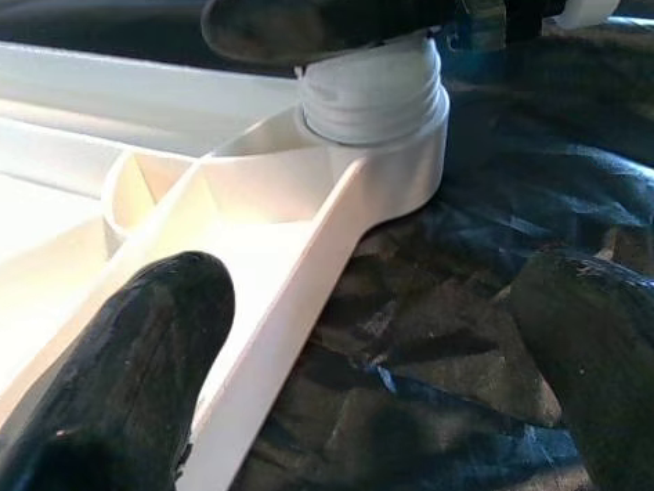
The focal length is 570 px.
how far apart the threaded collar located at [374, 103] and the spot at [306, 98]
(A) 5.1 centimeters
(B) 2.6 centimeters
(B)
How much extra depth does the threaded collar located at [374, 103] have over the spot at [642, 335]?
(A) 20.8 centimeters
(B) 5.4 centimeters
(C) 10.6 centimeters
(C)
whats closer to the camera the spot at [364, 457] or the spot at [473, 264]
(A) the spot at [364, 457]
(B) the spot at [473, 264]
(A)
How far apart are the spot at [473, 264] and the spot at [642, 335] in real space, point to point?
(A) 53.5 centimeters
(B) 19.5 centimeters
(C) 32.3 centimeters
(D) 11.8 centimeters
(D)
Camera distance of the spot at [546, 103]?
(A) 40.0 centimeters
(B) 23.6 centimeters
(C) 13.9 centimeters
(B)
